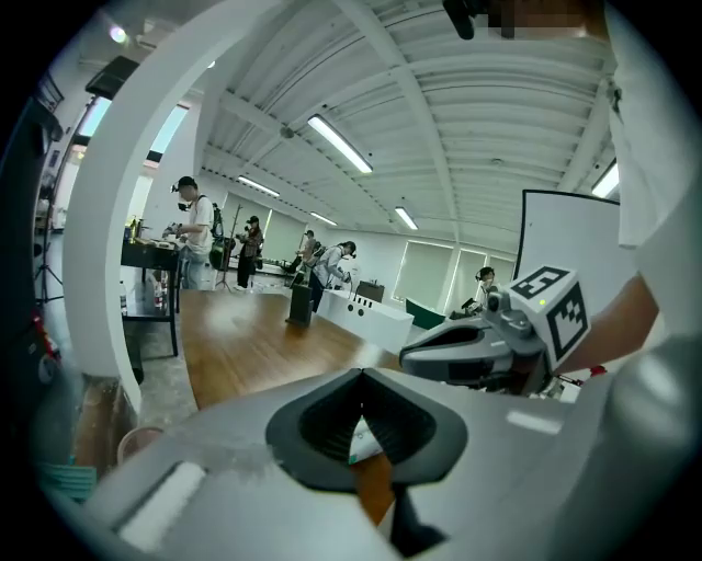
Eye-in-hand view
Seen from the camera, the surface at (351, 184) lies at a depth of 122in.
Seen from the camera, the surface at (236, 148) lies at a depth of 96in.
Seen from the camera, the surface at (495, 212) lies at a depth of 96in.
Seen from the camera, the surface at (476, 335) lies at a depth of 6in.
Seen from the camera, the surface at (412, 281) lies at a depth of 175in.
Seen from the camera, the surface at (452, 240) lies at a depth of 156in.
